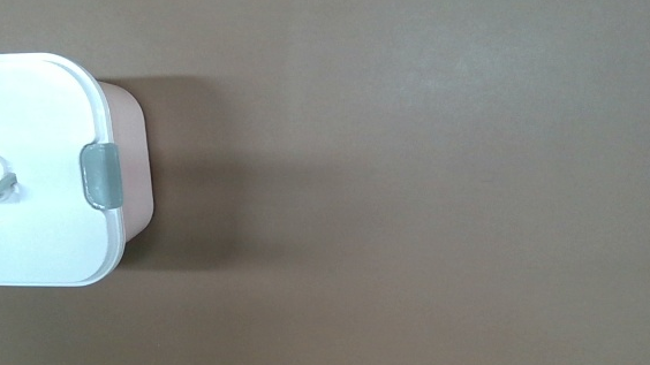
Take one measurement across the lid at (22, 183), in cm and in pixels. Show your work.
Real size ≈ 24.1 cm
Edge pixels: (22, 54), (22, 284)
Size in the image = 284 − 54 = 230 px
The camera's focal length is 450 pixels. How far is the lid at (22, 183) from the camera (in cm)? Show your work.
Depth = focal length × real size / size in the image = 450 × 24.1 / 230 = 47.2 cm
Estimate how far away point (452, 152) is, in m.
0.527
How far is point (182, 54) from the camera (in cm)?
54.5
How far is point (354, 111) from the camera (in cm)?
53.2
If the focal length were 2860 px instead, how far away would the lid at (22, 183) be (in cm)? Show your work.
Depth = focal length × real size / size in the image = 2860 × 24.1 / 230 = 299.7 cm
